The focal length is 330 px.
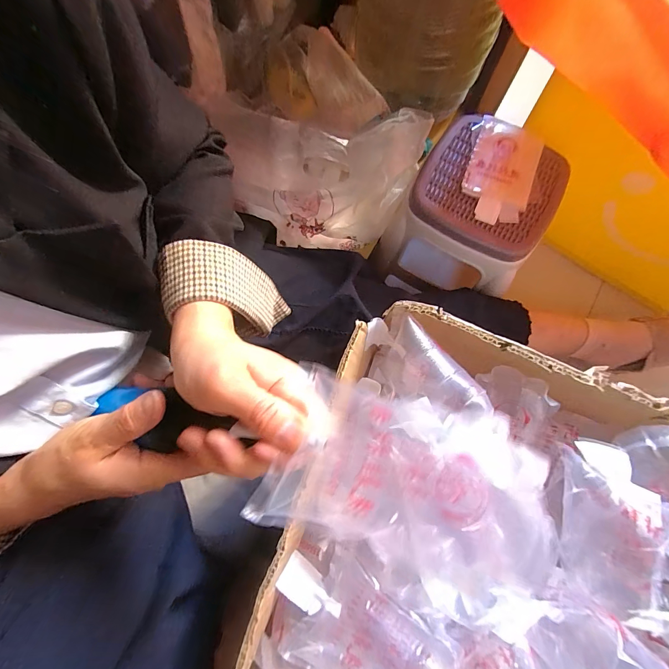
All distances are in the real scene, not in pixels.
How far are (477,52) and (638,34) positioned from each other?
0.837ft

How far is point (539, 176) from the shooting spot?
0.519 m

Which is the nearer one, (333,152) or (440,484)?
(440,484)

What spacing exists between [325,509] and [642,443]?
0.866ft

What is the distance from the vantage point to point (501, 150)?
525 millimetres

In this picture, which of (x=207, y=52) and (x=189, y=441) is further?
(x=207, y=52)

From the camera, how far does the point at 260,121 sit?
1.543 feet

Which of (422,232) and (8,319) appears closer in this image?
(8,319)

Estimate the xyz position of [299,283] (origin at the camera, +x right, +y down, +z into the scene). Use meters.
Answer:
(-0.049, -0.070, 0.463)

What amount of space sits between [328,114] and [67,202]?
1.982 feet

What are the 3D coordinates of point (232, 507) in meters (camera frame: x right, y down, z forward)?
(-0.155, 0.262, 0.505)

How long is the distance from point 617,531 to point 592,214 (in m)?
0.563

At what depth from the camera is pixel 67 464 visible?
211 millimetres

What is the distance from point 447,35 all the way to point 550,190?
27.8 centimetres

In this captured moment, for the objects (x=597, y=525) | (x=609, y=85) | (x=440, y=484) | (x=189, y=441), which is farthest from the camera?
(x=609, y=85)

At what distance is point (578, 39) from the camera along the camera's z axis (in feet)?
1.215

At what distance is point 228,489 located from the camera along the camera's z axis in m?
0.513

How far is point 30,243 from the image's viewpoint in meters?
0.165

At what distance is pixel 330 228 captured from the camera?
1.758 feet

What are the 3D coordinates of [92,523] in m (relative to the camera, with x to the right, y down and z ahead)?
(-0.214, 0.167, 0.294)

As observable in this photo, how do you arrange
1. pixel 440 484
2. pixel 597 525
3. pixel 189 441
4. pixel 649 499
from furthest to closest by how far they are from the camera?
pixel 597 525 → pixel 649 499 → pixel 189 441 → pixel 440 484

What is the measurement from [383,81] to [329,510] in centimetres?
71.2

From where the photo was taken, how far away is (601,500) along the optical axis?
0.912 ft
